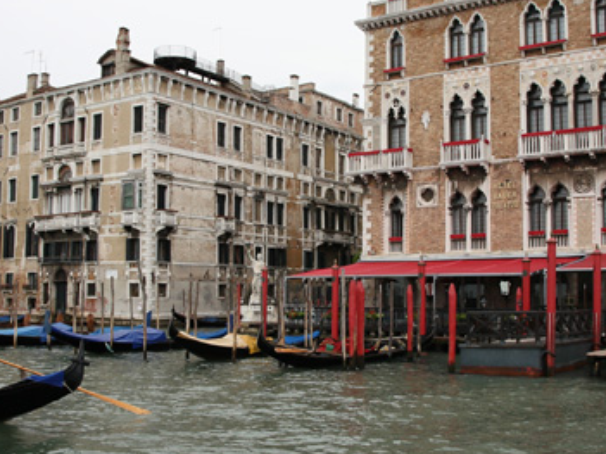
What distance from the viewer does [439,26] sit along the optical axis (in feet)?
73.0

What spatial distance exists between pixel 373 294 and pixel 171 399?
38.6ft

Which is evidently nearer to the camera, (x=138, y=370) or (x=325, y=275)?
(x=138, y=370)

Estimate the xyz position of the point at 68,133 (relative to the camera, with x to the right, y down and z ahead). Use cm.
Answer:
(-926, -367, 3198)

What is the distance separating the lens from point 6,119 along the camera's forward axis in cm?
3470

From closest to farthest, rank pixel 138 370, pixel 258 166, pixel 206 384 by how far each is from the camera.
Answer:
pixel 206 384
pixel 138 370
pixel 258 166

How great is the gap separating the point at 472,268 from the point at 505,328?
169 inches

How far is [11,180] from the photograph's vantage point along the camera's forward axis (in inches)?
1342

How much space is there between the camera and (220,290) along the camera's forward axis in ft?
101

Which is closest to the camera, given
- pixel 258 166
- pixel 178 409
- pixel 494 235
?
pixel 178 409

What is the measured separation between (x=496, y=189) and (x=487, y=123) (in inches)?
70.3

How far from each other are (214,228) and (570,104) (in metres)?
14.8

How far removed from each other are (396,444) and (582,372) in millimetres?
8269

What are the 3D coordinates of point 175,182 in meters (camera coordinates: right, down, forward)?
(-4.65, -1.63, 29.53)

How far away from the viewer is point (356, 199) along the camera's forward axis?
128 feet

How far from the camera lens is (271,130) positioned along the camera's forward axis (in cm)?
3377

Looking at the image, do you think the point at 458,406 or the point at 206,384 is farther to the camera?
the point at 206,384

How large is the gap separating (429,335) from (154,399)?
31.0ft

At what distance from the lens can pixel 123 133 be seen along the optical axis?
29626 mm

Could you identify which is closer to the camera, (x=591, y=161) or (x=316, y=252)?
(x=591, y=161)

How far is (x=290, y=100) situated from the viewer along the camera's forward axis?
1426 inches

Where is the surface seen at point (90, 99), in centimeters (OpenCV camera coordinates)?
(-808, -485, 3093)

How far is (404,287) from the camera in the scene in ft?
74.9
